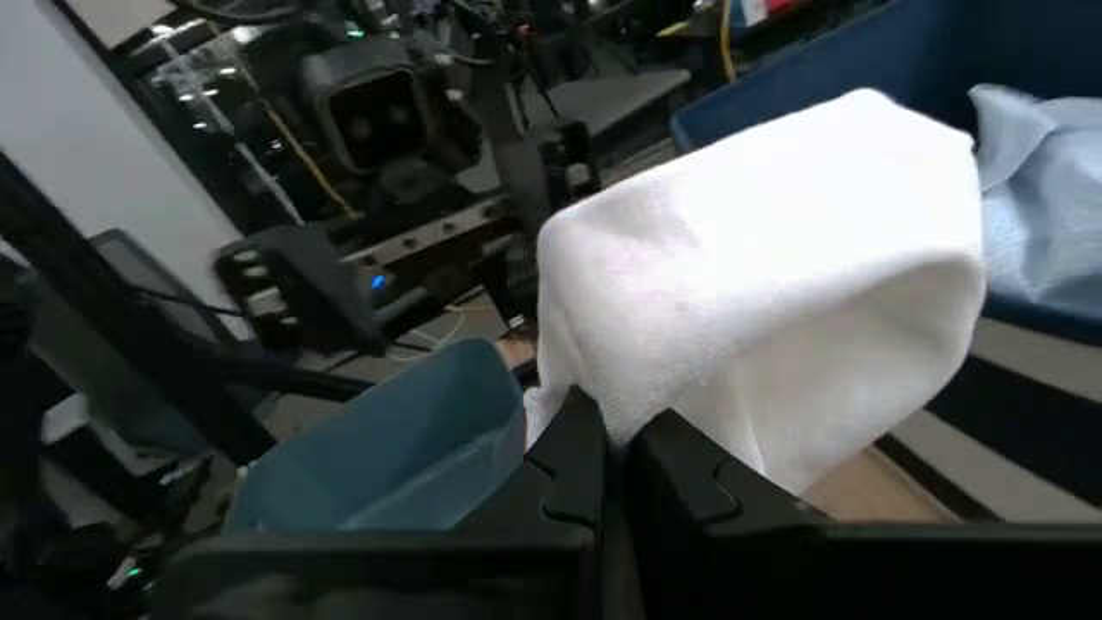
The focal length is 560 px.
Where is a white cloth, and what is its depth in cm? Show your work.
Pixel: (763, 276)
Edge pixels: (539, 265), (979, 304)
Size in the image = √((979 − 539)² + (304 − 265)²) = 442 px
True size ≈ 8.1 cm
Depth = focal length × true size / size in the image = 560 × 8.1 / 442 = 10.3 cm
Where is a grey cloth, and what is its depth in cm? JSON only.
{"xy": [1039, 135], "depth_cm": 31.5}
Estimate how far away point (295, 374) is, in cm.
54.2
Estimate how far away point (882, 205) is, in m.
0.10
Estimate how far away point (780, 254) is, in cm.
9.5
